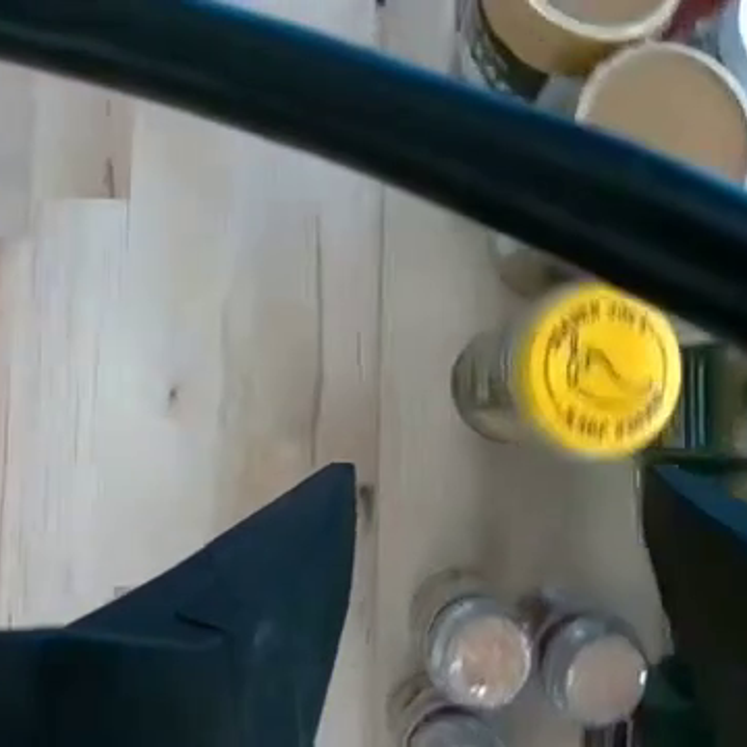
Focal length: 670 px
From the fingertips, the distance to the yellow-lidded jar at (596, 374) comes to 0.09 m.
